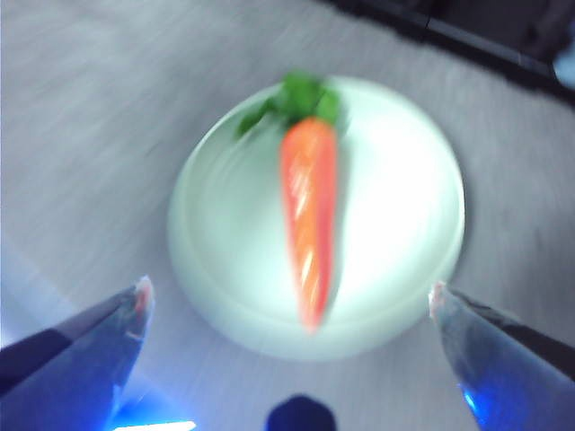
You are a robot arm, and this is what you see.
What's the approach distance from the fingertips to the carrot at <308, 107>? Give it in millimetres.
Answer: Close to 179 mm.
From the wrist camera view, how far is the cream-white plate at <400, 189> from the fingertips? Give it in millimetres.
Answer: Close to 179 mm.
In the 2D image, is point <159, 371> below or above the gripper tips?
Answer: In the 2D image, point <159, 371> is below the gripper tips.
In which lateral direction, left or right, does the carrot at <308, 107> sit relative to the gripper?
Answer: Right, as far as I can tell.
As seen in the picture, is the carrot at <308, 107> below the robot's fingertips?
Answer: No.
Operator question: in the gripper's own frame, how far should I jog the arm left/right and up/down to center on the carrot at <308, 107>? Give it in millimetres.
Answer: It's 10 mm to the right and 39 mm up in the gripper's frame.
